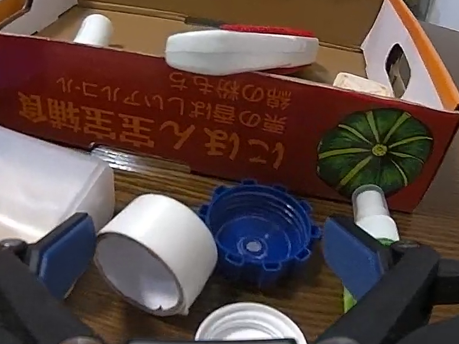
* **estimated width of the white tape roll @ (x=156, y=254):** 4.2 cm
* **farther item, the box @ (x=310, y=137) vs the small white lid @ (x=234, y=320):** The box
